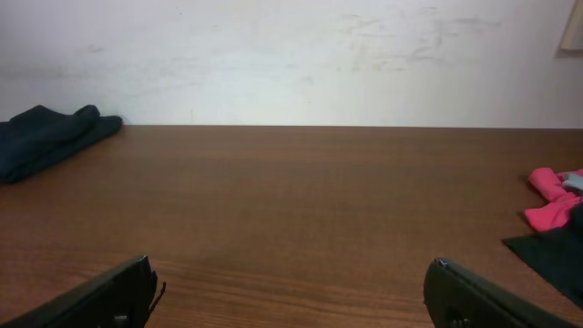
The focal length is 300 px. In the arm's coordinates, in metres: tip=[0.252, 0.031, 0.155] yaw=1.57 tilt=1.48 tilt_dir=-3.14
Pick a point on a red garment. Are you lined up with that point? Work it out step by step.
Red garment: at (547, 218)
Going straight down, the gripper lands: below the image
Offset right in the image: about 0.278 m
Offset up in the image: about 0.191 m
Image right, in the arm's axes = (cos(yaw), sin(yaw)) = (cos(1.57), sin(1.57)) = (0.001, 1.000)
Image up, in the arm's axes = (-sin(yaw), cos(yaw)) = (-1.000, 0.001)
Move = offset right * image right + offset up * image up = 0.278 * (0.001, 1.000) + 0.191 * (-1.000, 0.001) = (-0.191, 0.278) m
Goal = tip + move = (0.252, 0.031) + (-0.191, 0.278) = (0.061, 0.309) m
Distance to move = sqrt((-0.191)^2 + 0.278^2) = 0.337 m
Lined up (within 0.02 m)? 0.337 >= 0.02, so no
